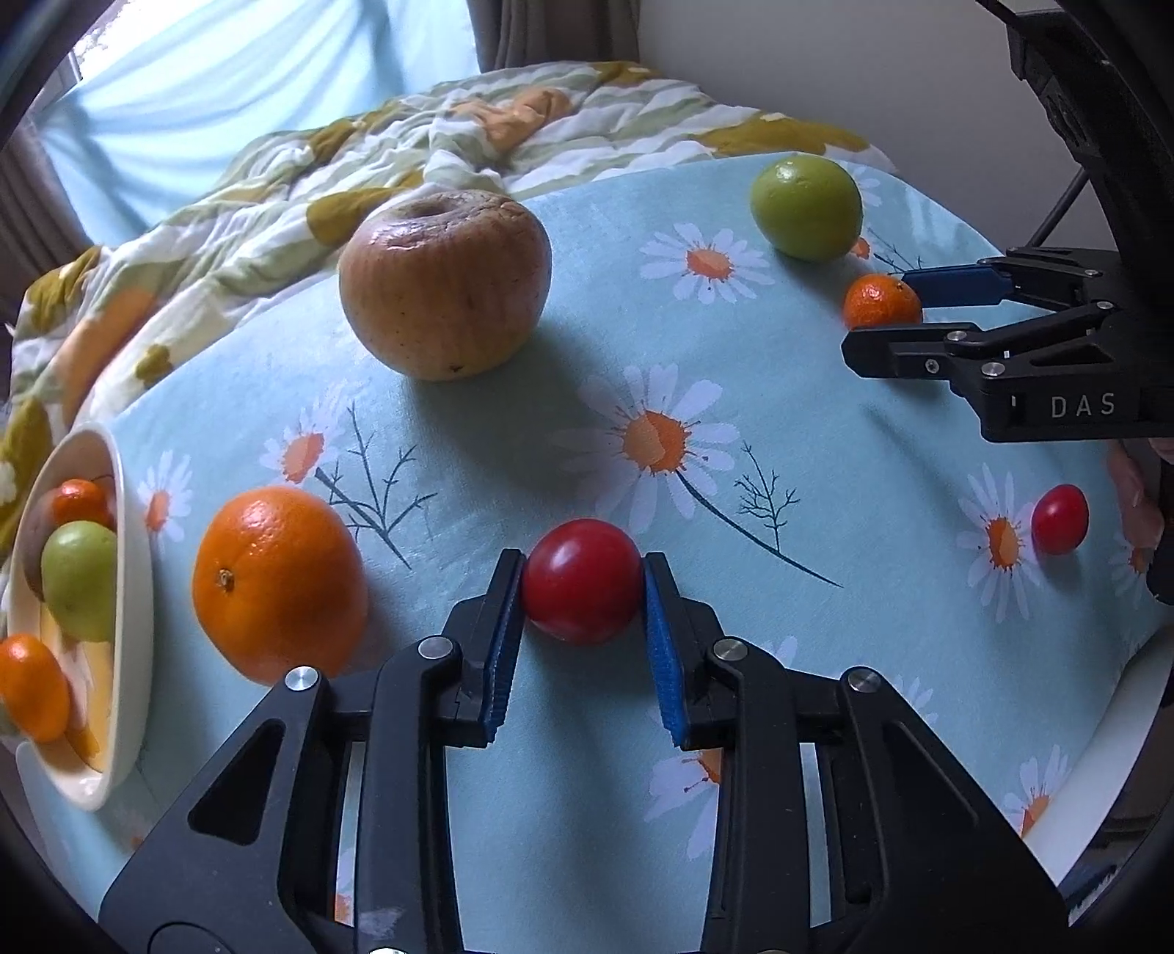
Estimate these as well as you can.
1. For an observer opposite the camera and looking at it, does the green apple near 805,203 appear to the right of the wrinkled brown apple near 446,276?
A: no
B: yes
A
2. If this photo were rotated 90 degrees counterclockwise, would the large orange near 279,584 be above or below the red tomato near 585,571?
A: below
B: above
A
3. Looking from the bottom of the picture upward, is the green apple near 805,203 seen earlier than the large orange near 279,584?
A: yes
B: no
B
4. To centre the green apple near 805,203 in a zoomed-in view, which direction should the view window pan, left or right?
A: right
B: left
A
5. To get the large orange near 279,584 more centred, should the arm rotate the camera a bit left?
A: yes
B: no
A
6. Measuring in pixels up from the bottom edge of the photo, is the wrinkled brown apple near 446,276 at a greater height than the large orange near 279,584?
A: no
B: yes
B
